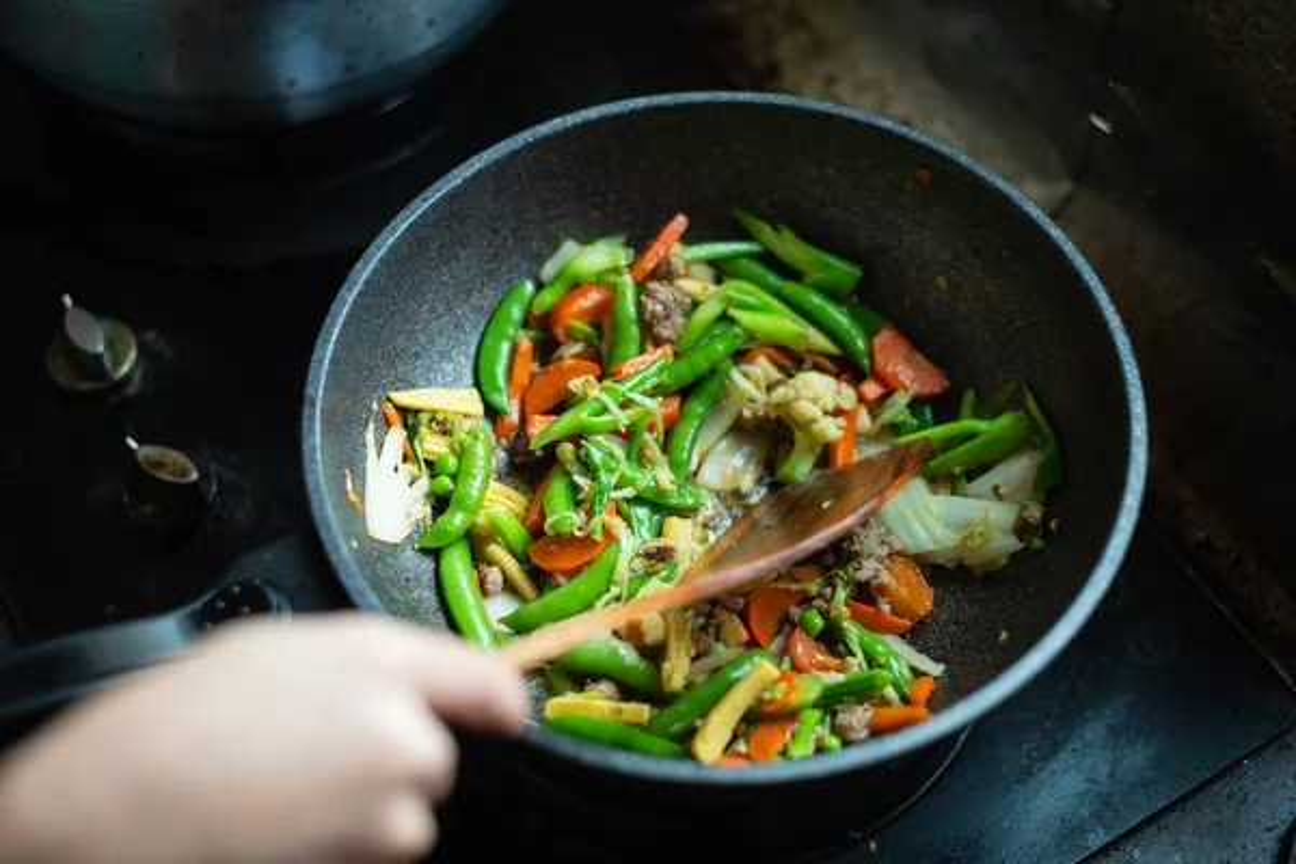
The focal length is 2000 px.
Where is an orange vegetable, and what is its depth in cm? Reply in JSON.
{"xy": [517, 387], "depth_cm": 73.1}
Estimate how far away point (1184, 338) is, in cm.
75.0
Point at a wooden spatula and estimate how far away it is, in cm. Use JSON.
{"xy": [748, 545], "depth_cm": 66.5}
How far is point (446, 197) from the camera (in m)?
0.699
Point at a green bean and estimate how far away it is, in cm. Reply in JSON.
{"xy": [616, 735], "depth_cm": 63.6}
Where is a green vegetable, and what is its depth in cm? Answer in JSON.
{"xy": [808, 307], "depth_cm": 74.1}
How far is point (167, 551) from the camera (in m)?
0.727
